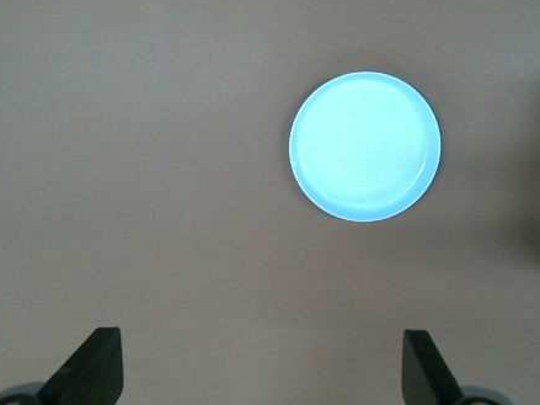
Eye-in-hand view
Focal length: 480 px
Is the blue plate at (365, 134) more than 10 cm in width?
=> Yes
